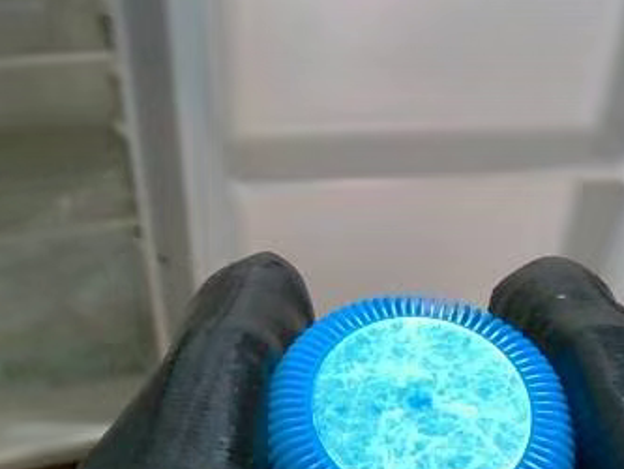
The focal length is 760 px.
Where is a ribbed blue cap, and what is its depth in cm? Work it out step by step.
Position in the image: (420, 430)
Edges: (272, 466), (572, 466)
Size in pixels = 572 - 272 = 300 px
Actual size ≈ 2.7 cm
Depth = focal length * actual size / size in pixels = 760 * 2.7 / 300 = 6.8 cm
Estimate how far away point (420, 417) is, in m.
0.068
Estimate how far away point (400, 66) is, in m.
0.559
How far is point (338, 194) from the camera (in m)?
0.584
